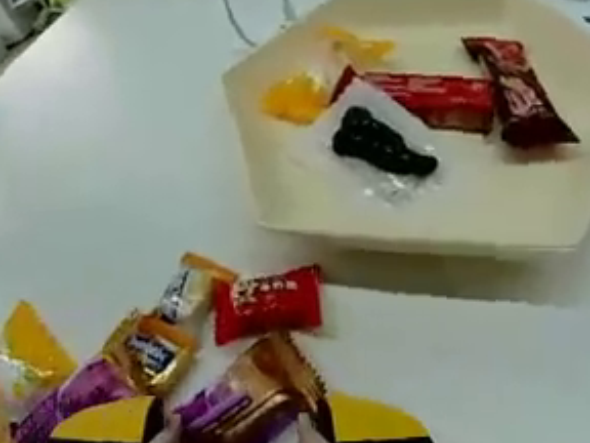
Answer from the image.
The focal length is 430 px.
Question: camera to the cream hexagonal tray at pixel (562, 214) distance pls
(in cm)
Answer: 15 cm

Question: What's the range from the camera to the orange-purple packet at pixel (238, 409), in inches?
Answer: 5 in

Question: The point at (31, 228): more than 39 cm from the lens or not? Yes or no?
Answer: no

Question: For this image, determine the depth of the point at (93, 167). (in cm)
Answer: 28 cm

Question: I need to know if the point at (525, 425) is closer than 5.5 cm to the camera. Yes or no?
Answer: no

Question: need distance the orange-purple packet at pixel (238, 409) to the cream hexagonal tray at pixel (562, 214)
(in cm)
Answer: 14 cm

